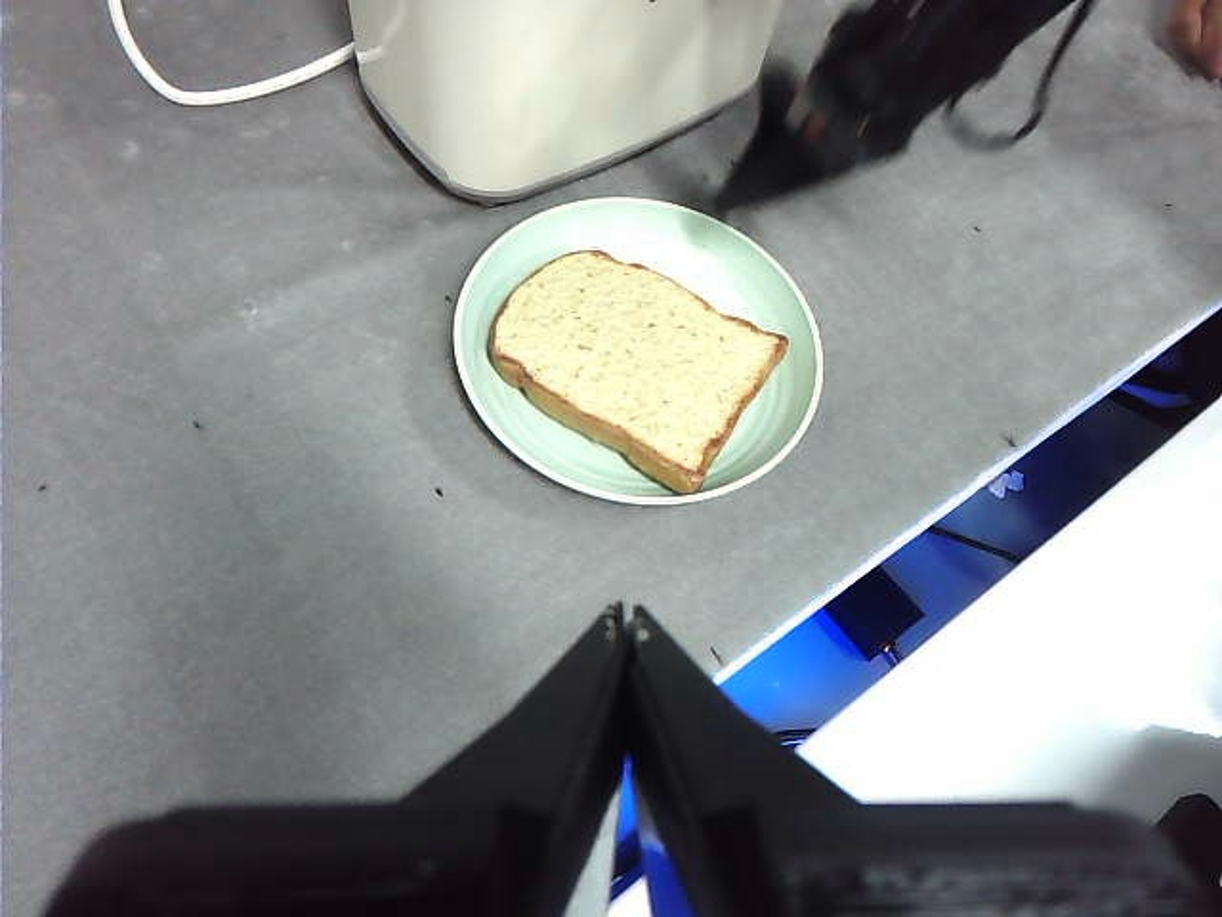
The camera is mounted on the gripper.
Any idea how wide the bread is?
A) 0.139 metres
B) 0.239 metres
A)

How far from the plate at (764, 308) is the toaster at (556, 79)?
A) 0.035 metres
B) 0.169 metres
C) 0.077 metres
B)

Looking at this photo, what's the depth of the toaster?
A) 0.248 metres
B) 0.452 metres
B)

